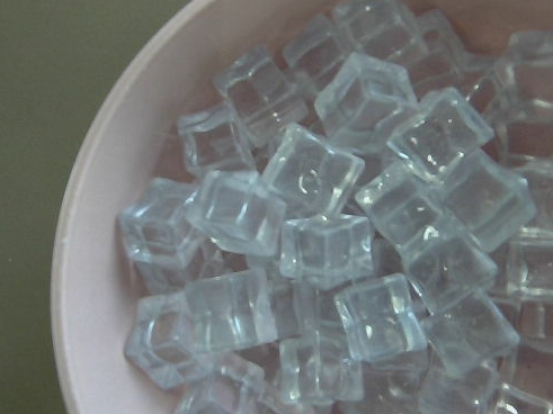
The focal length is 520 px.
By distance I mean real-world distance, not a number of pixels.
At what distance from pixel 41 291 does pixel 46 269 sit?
0.010 m

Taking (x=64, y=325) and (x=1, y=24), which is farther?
(x=1, y=24)

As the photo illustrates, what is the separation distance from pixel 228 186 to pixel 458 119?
0.075 metres

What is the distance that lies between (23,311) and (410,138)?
0.179m

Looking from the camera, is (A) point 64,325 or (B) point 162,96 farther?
(B) point 162,96

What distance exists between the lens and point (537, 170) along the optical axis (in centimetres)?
16.7

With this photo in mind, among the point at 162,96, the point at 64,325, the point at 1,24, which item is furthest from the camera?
the point at 1,24

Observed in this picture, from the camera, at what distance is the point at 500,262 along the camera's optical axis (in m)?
0.174

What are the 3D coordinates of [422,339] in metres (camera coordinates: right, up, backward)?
(0.048, -0.043, -0.173)

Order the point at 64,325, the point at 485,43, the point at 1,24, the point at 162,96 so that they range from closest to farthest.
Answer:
the point at 64,325, the point at 162,96, the point at 485,43, the point at 1,24

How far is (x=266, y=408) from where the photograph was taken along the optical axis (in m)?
0.179

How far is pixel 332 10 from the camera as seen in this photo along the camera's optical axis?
0.550 feet

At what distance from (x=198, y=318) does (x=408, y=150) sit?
8.7 cm

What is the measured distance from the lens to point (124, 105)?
5.59 inches

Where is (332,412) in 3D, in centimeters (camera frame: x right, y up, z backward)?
(1.9, -7.1, -18.1)

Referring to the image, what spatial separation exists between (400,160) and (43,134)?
0.526 feet

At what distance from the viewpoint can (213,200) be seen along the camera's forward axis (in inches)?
6.53

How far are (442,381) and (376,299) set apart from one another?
0.039m

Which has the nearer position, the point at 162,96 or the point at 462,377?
the point at 162,96

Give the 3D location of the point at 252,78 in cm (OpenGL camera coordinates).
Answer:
(-0.8, 4.3, -17.3)

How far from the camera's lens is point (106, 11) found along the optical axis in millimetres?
239

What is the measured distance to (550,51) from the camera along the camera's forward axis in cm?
16.2

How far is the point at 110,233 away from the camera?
0.516 feet
